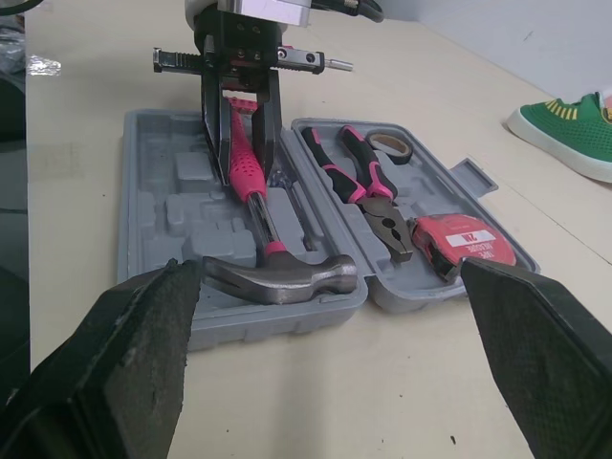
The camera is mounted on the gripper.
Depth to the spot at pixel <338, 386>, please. about 17.0 cm
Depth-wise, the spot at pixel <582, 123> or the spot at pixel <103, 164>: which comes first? the spot at pixel <103, 164>
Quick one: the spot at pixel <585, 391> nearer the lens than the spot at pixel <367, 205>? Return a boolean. true
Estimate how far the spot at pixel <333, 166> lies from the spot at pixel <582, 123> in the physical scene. about 36.9 cm
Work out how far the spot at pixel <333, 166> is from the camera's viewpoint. about 28.1 cm
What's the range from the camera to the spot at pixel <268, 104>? about 24.8 cm
